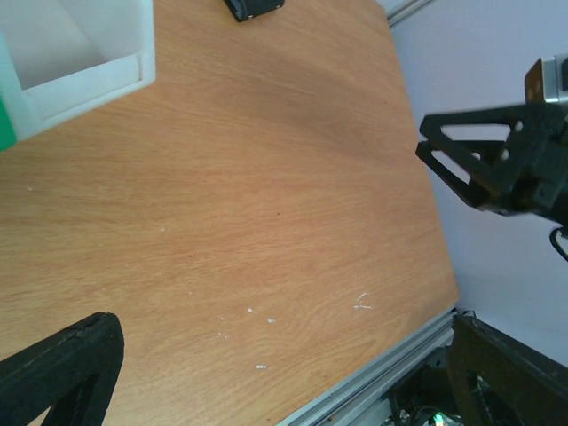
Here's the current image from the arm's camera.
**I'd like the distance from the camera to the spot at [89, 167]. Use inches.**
11 inches

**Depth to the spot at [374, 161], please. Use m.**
0.60 meters

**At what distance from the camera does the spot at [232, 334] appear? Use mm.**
325 millimeters

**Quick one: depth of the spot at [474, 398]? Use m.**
0.08 meters

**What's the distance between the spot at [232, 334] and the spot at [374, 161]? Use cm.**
40 centimeters

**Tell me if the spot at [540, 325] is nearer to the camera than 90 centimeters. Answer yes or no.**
Yes

